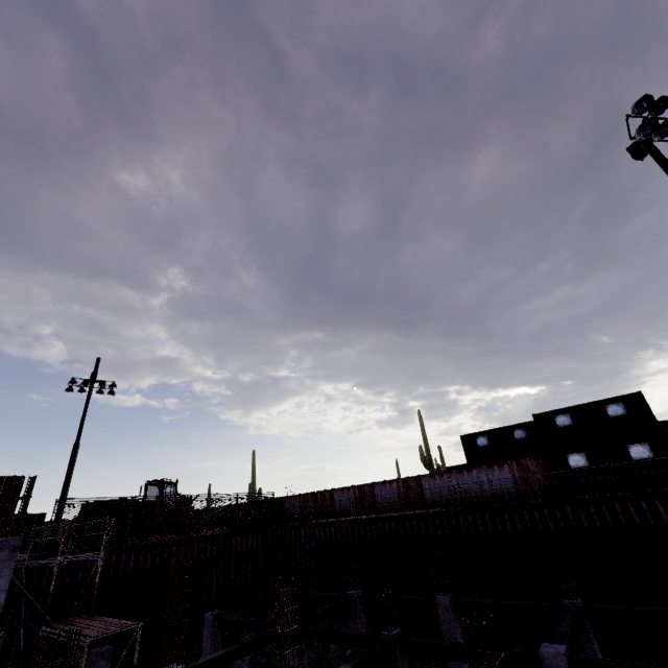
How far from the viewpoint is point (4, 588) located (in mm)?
8148

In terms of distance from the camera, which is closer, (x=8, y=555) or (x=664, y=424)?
(x=8, y=555)

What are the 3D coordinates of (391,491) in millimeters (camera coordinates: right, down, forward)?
(4347, 11787, 25062)

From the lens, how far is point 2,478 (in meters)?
24.2

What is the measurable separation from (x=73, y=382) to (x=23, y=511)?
16.1m

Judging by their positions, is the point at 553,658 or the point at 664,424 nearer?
the point at 553,658

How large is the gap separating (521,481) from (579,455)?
3563mm

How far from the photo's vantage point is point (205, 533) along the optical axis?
934 inches

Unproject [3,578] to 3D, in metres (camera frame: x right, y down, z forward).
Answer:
(-8.10, 6.00, 8.19)

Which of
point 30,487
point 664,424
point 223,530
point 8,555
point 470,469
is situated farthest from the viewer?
point 664,424

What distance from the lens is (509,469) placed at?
20.9m

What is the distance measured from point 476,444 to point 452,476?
554cm

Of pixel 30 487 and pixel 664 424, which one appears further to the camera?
pixel 664 424

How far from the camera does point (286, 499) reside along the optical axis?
3089 cm

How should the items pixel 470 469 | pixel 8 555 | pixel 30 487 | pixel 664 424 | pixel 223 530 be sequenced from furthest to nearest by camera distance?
pixel 664 424
pixel 223 530
pixel 470 469
pixel 30 487
pixel 8 555

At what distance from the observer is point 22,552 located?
2283cm

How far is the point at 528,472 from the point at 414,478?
749cm

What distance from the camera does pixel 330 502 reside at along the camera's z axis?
28.0 meters

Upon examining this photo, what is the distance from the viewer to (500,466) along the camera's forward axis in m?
21.3

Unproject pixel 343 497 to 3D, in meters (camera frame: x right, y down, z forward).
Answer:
(0.81, 13.39, 27.38)

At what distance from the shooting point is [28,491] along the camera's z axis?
368 inches

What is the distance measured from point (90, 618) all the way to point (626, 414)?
28.4 metres

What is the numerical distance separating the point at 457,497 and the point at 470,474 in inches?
105
